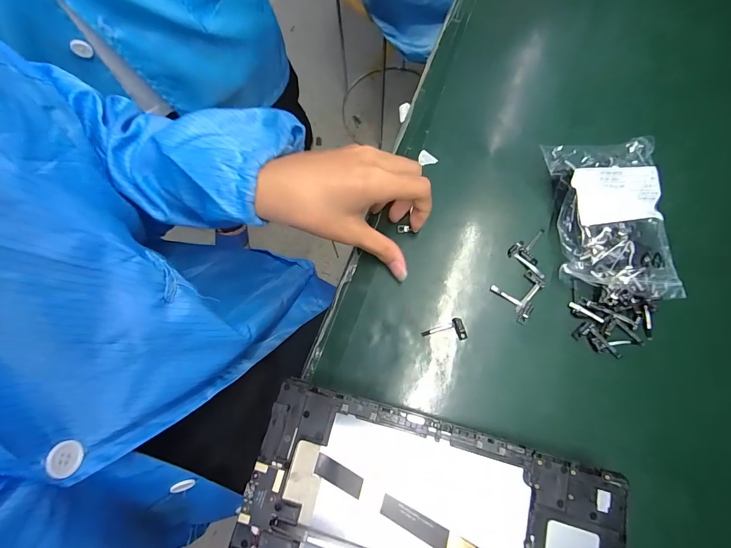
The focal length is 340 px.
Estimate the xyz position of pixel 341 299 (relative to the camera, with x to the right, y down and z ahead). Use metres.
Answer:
(-0.020, 0.022, 0.292)

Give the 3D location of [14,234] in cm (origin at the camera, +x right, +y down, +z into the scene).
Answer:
(-15.8, -1.8, 15.3)

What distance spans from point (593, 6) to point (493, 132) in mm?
213

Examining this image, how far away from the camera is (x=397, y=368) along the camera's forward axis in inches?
10.72

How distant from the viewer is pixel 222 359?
27.2 centimetres

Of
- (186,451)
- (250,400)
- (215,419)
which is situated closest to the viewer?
(186,451)

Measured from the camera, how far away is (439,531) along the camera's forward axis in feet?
0.72

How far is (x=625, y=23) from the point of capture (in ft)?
1.23

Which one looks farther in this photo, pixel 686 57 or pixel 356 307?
pixel 686 57

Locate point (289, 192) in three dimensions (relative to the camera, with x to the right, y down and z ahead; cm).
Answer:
(-5.5, -5.9, 24.7)

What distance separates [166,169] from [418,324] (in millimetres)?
236

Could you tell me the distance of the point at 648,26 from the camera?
0.38 meters

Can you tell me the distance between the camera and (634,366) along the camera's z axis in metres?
0.27

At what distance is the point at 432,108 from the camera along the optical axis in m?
0.34

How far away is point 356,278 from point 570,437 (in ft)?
0.67

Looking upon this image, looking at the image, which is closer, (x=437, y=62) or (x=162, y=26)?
(x=437, y=62)

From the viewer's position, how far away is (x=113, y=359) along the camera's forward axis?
0.21m

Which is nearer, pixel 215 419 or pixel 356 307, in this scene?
pixel 356 307

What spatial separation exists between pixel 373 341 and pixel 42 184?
8.70 inches

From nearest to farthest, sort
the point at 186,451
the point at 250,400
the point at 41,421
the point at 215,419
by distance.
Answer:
the point at 41,421
the point at 186,451
the point at 215,419
the point at 250,400

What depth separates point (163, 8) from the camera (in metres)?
0.39

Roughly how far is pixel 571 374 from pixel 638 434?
0.202ft

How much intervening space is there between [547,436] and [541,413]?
1.5 centimetres
